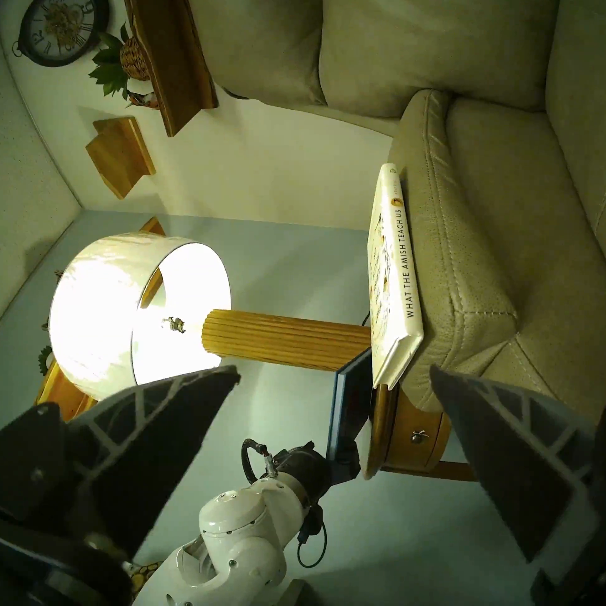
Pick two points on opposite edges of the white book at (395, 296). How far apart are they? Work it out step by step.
Real size: about 20.8 cm
Endpoints: (390, 163), (399, 380)
Apparent size = sqrt((399 - 390)^2 + (380 - 163)^2) = 217 px
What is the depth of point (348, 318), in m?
1.224
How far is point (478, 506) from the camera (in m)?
0.808
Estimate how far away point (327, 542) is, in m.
0.773
